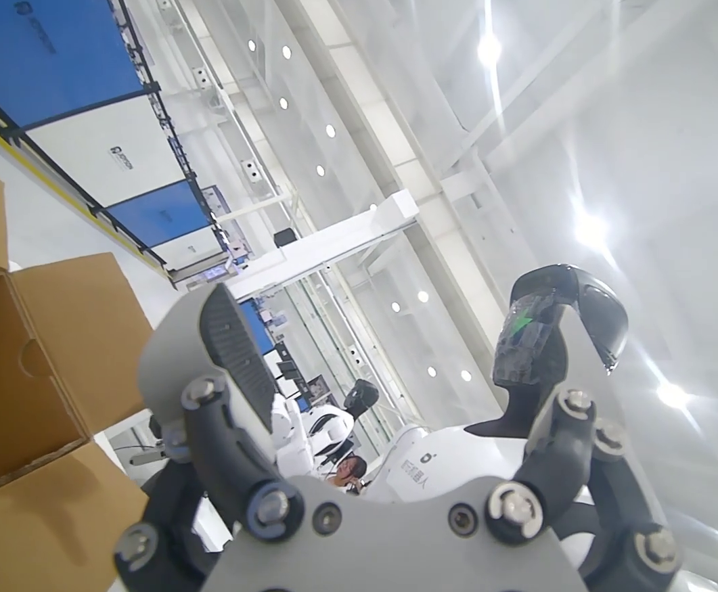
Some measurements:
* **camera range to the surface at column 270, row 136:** 7.32 metres
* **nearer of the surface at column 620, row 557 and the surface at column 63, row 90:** the surface at column 620, row 557
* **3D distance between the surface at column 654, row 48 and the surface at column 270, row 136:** 6.87 metres
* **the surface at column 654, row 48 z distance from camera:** 2.73 metres
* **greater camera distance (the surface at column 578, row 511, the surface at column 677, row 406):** the surface at column 677, row 406
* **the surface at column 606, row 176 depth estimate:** 3.66 metres
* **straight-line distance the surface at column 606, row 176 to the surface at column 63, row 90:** 5.35 metres
